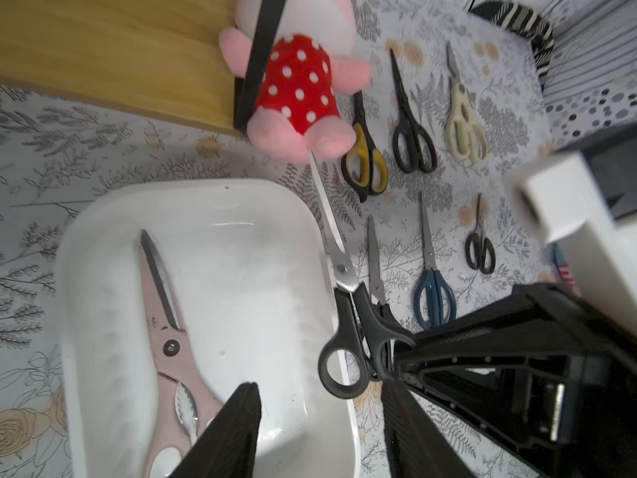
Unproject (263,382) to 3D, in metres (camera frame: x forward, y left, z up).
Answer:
(0.239, 0.049, -0.120)

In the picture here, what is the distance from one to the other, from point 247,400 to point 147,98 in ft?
0.824

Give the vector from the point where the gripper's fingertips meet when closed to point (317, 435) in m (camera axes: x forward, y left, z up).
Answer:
(0.146, 0.000, -0.115)

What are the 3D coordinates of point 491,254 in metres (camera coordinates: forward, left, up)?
(0.411, -0.263, -0.022)

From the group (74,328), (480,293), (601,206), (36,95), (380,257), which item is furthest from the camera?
(480,293)

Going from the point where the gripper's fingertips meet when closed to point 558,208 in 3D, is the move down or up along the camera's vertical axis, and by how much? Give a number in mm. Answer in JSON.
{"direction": "up", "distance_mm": 62}

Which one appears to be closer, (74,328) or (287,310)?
(74,328)

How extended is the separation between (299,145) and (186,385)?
0.207 meters

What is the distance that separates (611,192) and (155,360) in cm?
27.5

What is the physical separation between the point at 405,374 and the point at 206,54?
30.2cm

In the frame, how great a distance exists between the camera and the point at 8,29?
0.196 meters

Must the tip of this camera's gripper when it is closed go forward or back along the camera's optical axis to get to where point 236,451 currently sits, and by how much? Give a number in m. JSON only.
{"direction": "back", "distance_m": 0.024}

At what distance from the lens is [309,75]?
0.773 ft

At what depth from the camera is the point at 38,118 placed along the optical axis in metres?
0.204

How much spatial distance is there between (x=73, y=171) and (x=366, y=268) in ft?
0.920

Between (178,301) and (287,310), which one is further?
(287,310)

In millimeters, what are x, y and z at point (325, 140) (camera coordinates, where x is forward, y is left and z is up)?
(232, -6, 79)

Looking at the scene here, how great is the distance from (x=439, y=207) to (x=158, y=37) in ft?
1.211

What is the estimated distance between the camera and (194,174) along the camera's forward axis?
0.811 feet

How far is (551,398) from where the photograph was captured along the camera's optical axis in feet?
0.396

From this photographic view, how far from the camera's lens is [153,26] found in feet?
0.785

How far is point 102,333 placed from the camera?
18.2 centimetres

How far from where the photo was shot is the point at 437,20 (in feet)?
1.486

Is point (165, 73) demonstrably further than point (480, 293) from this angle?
No

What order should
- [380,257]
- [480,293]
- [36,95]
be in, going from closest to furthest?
[36,95]
[380,257]
[480,293]

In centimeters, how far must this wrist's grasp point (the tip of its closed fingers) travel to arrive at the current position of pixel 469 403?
9.8

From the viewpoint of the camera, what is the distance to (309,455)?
0.239 m
